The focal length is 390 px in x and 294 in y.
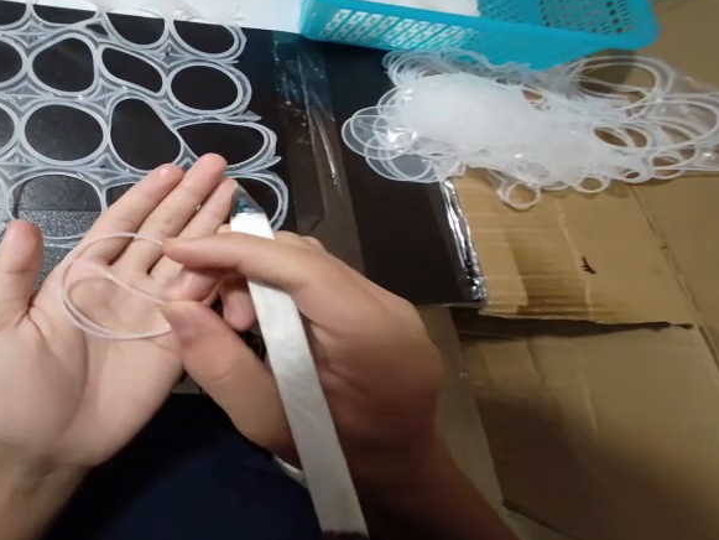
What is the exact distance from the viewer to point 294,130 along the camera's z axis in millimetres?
296

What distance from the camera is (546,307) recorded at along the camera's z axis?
15.05 inches

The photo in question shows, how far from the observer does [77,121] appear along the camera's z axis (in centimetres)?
20.0

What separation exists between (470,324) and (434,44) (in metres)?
0.387

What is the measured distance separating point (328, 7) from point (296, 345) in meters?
0.320

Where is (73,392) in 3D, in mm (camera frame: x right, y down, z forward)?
(-102, 67, 134)

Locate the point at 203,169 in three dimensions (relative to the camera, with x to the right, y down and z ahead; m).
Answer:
(-0.061, -0.057, 0.159)

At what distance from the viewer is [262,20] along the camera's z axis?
0.292 metres

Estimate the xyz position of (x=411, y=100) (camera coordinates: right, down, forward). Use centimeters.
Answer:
(4.6, -18.0, 33.8)

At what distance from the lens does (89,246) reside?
0.460 feet

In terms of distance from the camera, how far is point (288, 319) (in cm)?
13.4

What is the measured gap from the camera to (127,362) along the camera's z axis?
0.156 meters

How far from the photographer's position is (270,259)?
0.113 m

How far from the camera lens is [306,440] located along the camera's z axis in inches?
5.52

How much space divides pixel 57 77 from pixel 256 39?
177 millimetres
